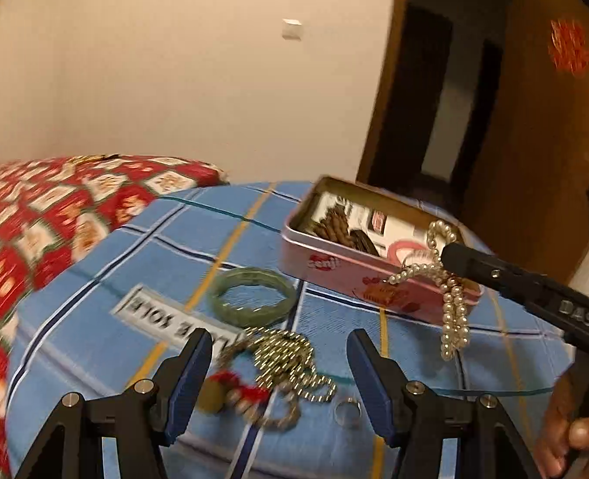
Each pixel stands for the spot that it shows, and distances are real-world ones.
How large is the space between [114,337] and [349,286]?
7.50 inches

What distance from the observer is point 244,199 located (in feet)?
1.070

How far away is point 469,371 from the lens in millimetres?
173

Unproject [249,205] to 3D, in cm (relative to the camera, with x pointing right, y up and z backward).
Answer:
(-5.3, 4.2, -31.7)

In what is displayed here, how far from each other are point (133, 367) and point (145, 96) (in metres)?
1.487

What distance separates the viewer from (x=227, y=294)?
0.682 feet

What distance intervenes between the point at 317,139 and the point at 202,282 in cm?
117.8

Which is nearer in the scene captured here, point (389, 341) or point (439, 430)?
point (439, 430)

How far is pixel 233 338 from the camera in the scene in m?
0.176

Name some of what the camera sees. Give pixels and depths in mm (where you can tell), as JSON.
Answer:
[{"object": "green bangle", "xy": [252, 295]}, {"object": "red-tasselled charm", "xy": [232, 393], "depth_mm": 127}, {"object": "metal bead chain", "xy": [284, 356]}, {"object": "blue checked cloth", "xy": [145, 243], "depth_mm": 224}, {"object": "doorway", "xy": [441, 108], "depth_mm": 2321}, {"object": "open tin", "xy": [319, 265], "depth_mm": 227}]

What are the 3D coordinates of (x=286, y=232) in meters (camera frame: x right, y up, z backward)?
(-0.007, 0.005, -0.224)

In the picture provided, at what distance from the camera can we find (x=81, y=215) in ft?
0.810

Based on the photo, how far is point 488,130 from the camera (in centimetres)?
121.7

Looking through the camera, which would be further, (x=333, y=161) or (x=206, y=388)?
(x=333, y=161)

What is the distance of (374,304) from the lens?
0.753ft

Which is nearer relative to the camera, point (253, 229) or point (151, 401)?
point (151, 401)

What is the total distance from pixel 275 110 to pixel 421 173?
7.289 ft

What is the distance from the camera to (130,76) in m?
1.055
